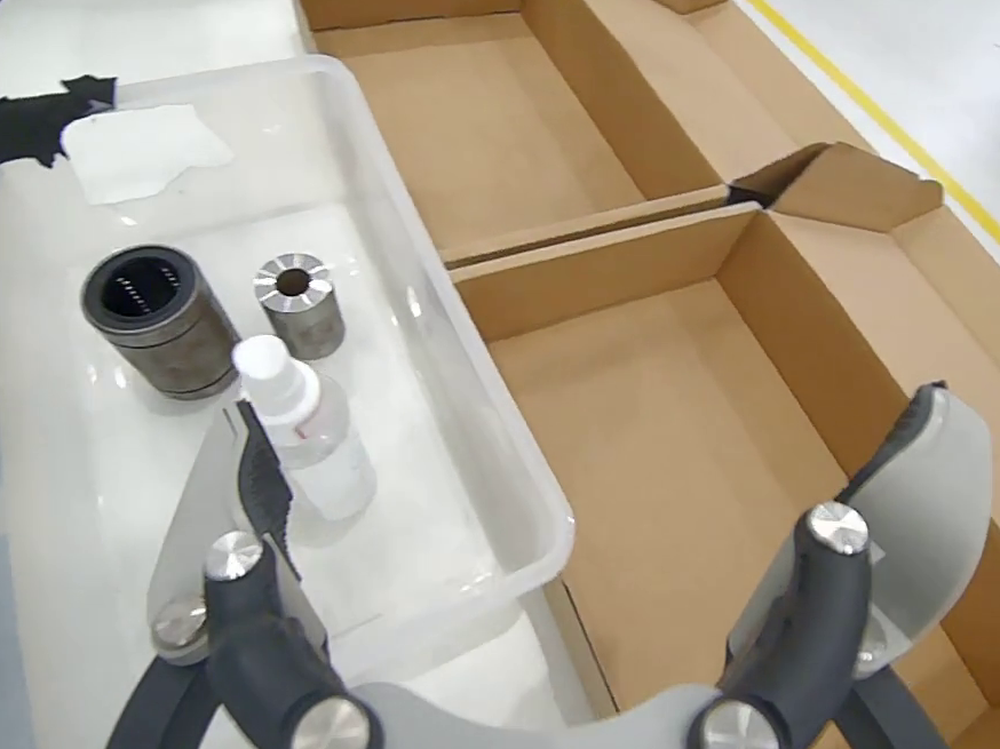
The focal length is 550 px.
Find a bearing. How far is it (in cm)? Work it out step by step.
Position in the image: (156, 317)
Endpoints: (109, 258), (229, 382)
Size in pixels = √((229 − 109)² + (382 − 258)²) = 173 px
Actual size ≈ 8.2 cm
Depth = focal length × actual size ÷ size in pixels = 550 × 8.2 ÷ 173 = 26.1 cm
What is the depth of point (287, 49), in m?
0.445
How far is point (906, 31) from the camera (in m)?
2.167
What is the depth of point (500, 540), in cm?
28.7
